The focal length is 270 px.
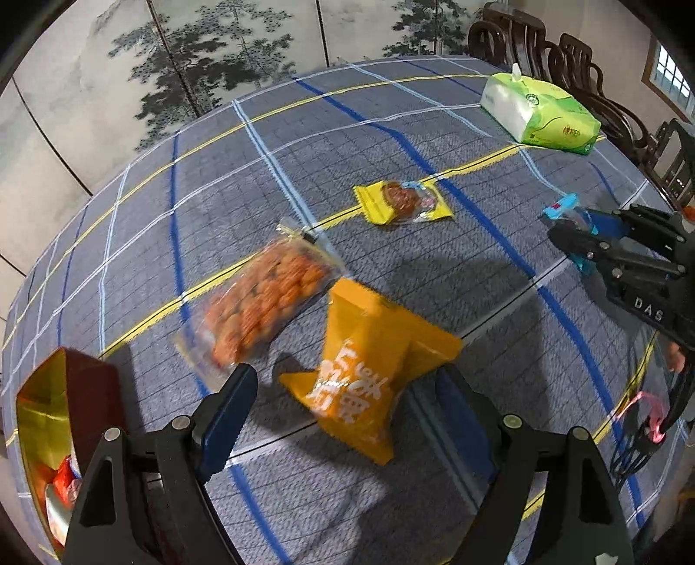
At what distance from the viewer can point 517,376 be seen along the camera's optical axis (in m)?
0.12

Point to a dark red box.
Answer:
(57, 417)

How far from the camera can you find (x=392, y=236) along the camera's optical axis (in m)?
0.17

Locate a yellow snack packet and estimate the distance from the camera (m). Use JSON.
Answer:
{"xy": [402, 202], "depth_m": 0.153}

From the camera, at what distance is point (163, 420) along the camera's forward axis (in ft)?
0.41

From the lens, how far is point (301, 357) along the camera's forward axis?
13.9 cm

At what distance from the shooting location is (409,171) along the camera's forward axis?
19.3 cm

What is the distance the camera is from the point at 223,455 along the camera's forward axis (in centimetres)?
7.0

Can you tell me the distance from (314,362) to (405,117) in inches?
10.10

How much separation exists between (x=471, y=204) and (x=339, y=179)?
0.10 metres

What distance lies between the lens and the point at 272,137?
9.44 inches

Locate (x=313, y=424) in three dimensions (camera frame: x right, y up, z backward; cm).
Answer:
(-1.6, -6.5, -12.3)

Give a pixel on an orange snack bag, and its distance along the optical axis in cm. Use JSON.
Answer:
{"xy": [369, 374], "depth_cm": 10.5}

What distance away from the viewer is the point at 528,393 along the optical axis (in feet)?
0.38

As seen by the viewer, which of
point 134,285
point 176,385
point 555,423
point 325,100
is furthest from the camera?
point 325,100

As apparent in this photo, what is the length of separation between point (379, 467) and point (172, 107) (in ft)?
3.14

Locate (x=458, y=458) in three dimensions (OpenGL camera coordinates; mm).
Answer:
(56, -81, -107)

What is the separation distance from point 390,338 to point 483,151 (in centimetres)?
20.2

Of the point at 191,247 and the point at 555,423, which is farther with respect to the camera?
the point at 191,247

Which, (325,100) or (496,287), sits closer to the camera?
(496,287)
